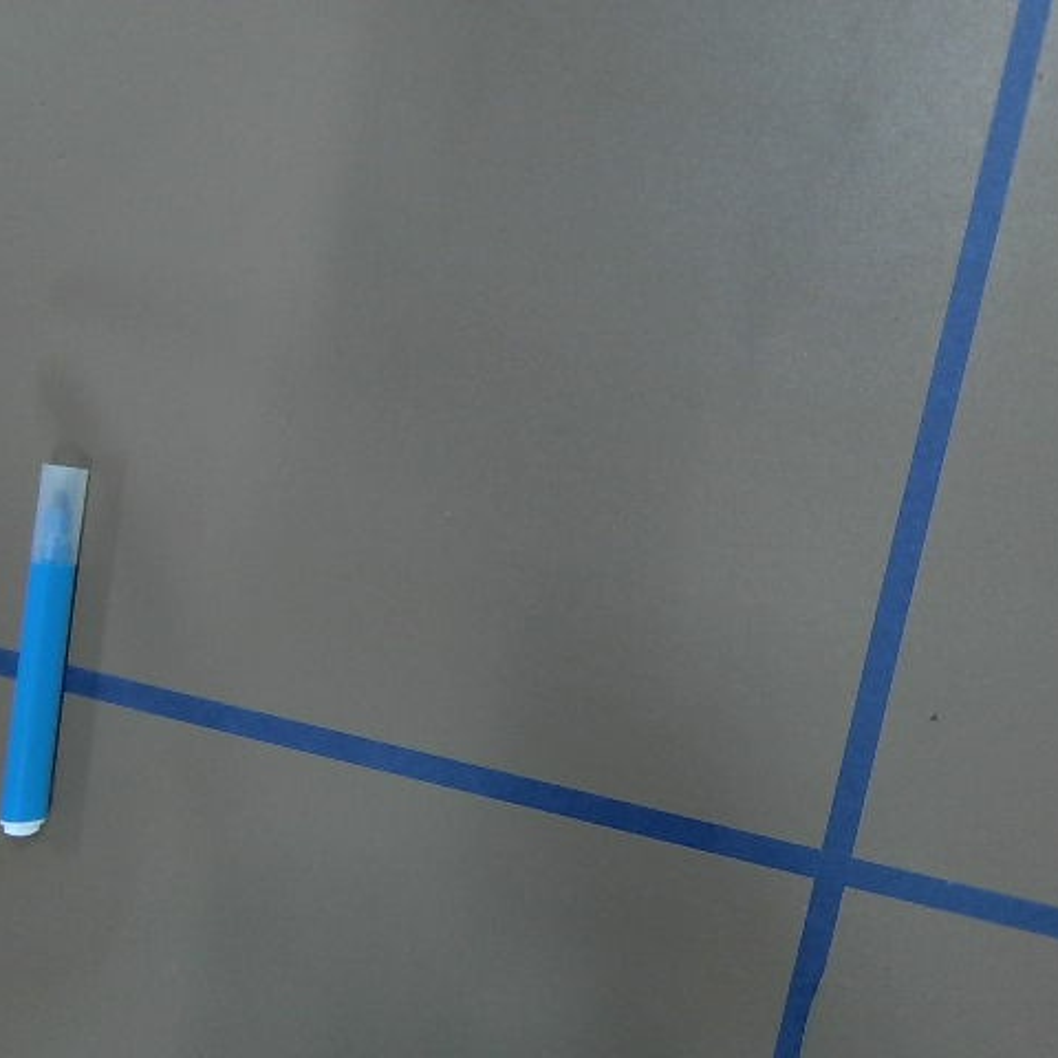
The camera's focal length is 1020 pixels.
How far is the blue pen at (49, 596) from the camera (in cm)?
36.1
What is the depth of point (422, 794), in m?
0.36
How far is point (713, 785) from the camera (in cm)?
34.6
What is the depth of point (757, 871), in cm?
34.5
